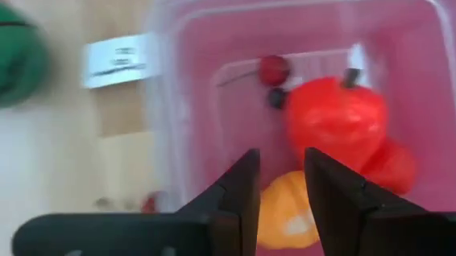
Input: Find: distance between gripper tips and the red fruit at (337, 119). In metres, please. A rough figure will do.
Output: 0.04 metres
